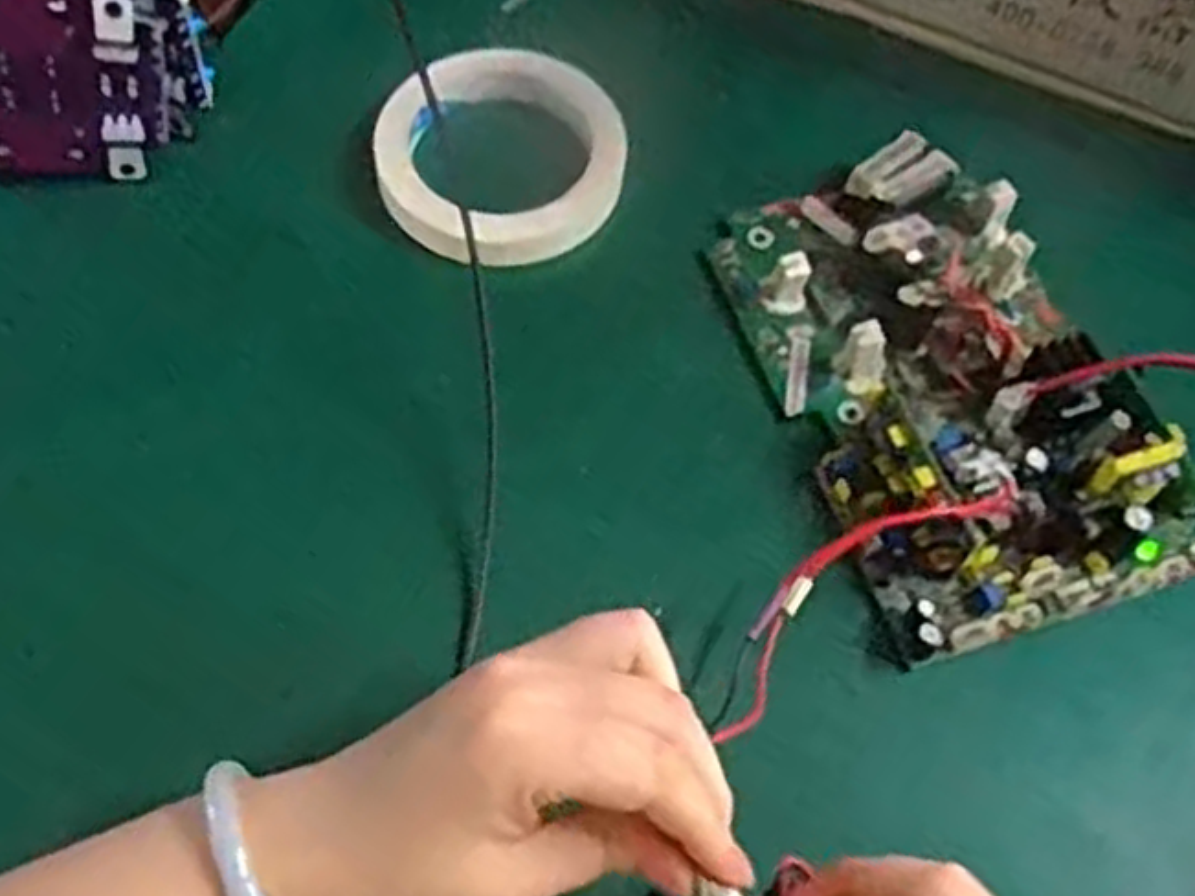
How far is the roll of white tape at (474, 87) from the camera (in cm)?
51.2
